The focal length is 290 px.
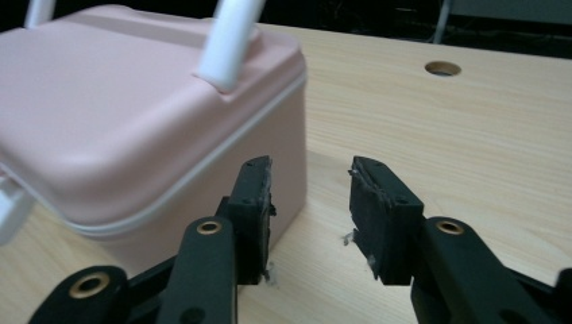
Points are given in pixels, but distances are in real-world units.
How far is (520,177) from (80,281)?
0.336 meters

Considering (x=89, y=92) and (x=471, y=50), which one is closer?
(x=89, y=92)

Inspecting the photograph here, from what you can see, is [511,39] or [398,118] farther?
[511,39]

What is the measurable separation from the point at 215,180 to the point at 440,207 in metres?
0.204

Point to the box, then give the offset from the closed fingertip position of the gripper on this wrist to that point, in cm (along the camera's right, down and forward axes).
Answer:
(135, 114), offset (-7.2, -2.9, 1.0)

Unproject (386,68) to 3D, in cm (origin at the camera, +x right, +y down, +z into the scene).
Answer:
(15.3, -14.3, 44.0)

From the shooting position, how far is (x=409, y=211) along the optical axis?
0.072 meters

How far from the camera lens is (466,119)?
33.7 centimetres

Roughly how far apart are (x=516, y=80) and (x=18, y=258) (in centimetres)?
59.0

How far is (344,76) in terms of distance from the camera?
1.419 ft

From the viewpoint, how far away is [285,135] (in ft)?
0.627

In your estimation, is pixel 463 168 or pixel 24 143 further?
pixel 463 168

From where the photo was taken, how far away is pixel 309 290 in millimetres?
213

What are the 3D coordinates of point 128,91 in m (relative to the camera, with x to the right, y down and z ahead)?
(-0.074, -0.034, 0.138)

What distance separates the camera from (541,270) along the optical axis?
20.9 centimetres

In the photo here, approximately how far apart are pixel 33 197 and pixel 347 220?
21.5 centimetres

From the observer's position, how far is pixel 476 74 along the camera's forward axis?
0.406m

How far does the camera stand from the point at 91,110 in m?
0.129
